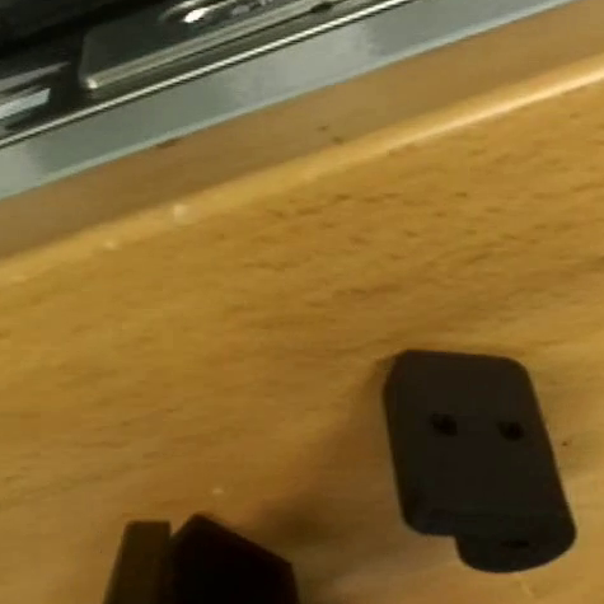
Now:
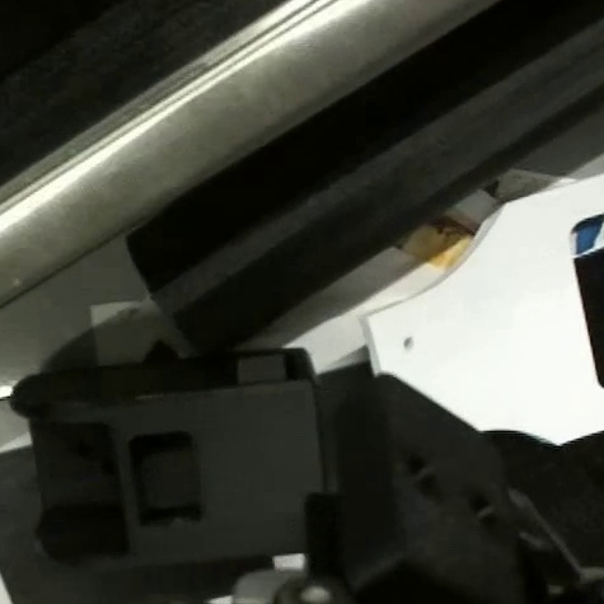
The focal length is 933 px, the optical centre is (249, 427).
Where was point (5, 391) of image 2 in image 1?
out of view
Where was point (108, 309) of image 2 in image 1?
out of view
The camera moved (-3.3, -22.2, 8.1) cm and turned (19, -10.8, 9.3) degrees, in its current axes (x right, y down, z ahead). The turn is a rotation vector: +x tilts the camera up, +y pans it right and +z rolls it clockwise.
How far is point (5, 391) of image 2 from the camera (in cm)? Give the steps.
Match in image 1: out of view, so can't triangulate
Estimated depth ≈ 27.6 cm
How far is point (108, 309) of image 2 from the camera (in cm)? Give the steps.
Match in image 1: out of view, so can't triangulate
Estimated depth ≈ 27.0 cm
